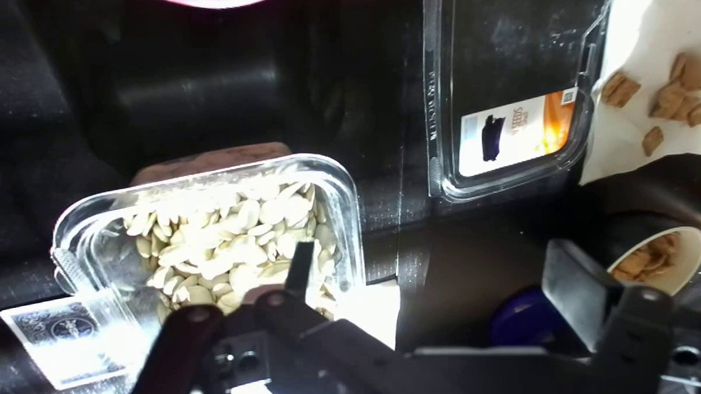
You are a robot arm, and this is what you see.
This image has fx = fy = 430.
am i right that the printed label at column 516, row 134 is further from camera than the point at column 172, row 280 yep
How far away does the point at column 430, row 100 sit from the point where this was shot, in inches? 11.0 in
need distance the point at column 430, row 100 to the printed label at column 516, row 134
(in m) 0.080 m
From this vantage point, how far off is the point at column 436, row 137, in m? 0.297 m
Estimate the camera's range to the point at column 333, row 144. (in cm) 27.8 cm
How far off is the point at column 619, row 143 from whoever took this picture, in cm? 34.9 cm
